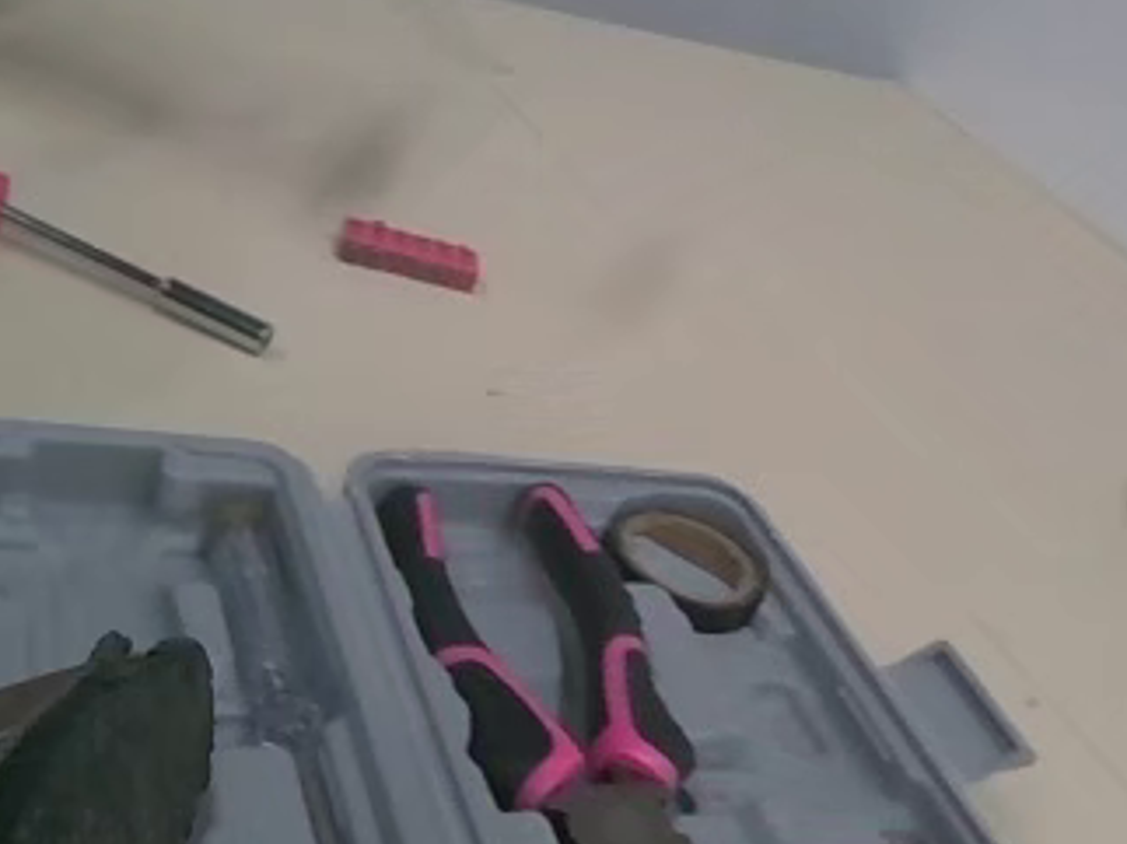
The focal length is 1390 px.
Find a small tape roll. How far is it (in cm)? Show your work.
Position in the image: (649, 537)
Edge pixels: (626, 509), (755, 611)
Apparent span = √((755 - 626)² + (611 - 509)²) = 164 px
Physical span ≈ 4.4 cm
Distance from the camera = focal length · physical span / apparent span = 1390 · 4.4 / 164 = 37.3 cm
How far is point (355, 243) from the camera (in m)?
0.455
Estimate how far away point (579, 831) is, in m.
0.265
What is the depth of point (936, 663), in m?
0.335
